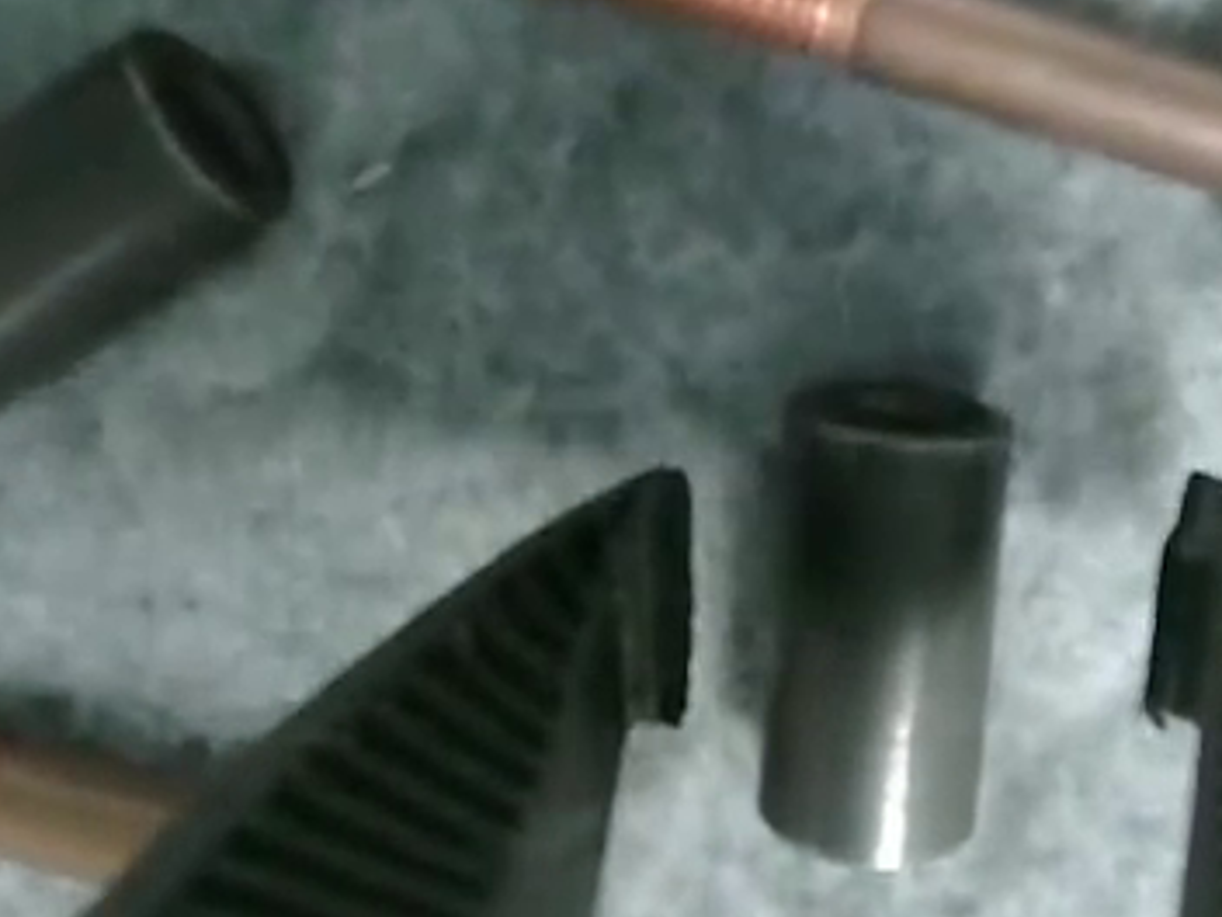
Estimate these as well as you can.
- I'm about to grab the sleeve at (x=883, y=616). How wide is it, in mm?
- 16 mm
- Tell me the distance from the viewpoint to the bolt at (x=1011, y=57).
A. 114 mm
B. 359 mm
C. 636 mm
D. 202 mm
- A. 114 mm
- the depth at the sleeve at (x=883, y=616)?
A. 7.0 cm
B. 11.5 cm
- B. 11.5 cm
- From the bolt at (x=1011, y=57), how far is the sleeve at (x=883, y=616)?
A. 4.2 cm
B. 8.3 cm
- A. 4.2 cm
